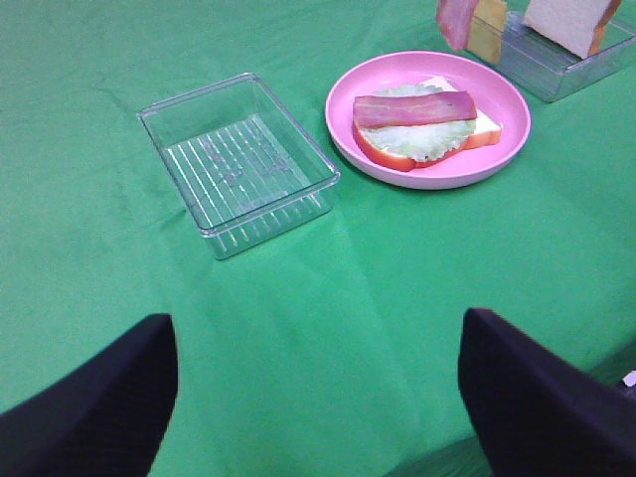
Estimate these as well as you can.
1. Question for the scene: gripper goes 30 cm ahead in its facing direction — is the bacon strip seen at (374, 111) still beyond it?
yes
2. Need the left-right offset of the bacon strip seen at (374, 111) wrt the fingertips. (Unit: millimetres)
Probably 67 mm right.
